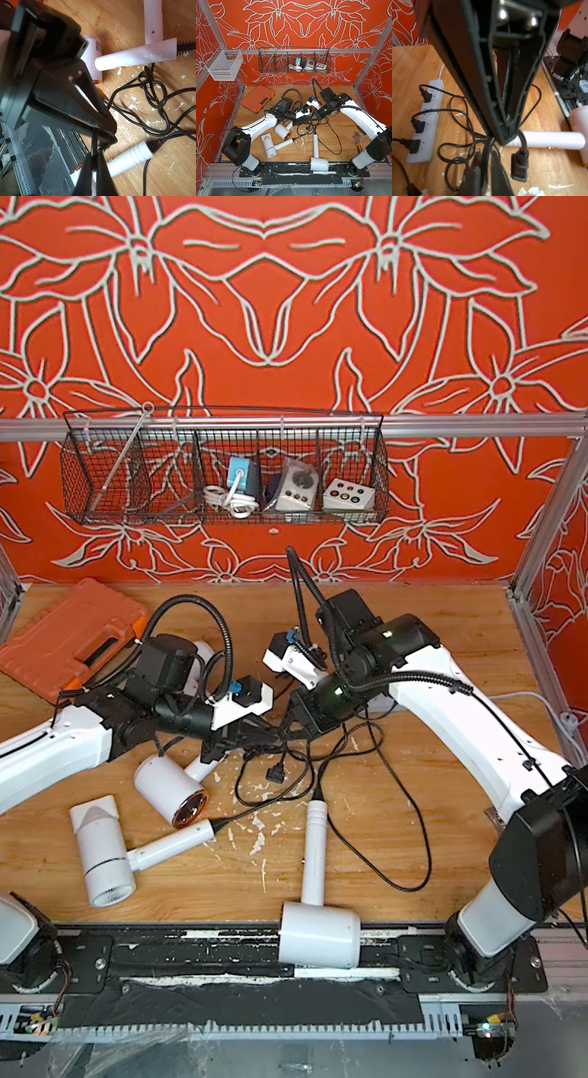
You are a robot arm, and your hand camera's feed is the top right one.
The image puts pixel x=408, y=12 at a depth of 49.7cm.
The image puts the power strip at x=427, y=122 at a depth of 27.9cm.
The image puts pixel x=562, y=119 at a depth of 30.7cm.
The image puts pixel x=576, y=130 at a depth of 25.7cm.
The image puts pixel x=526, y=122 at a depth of 30.4cm.
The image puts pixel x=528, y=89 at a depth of 7.8cm.
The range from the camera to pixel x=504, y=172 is 24.1cm.
